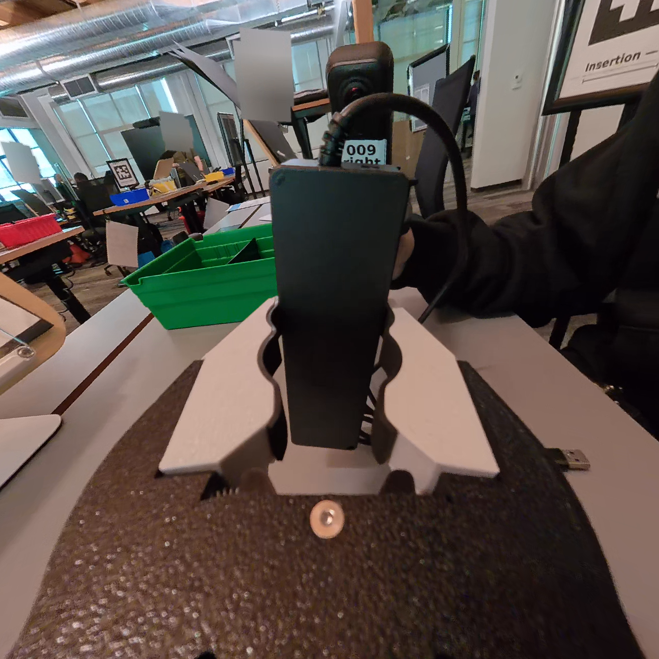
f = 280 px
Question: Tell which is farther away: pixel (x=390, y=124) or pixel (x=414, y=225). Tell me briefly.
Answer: Pixel (x=414, y=225), by depth.

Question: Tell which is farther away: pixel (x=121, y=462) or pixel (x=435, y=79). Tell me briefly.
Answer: Pixel (x=435, y=79), by depth.

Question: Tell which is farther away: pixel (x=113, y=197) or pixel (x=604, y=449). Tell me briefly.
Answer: Pixel (x=113, y=197), by depth.

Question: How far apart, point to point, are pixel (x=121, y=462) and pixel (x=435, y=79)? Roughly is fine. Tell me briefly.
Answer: Estimated: 1.99 metres.

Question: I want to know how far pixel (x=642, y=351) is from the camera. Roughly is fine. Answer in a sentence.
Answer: It's about 0.26 metres away.

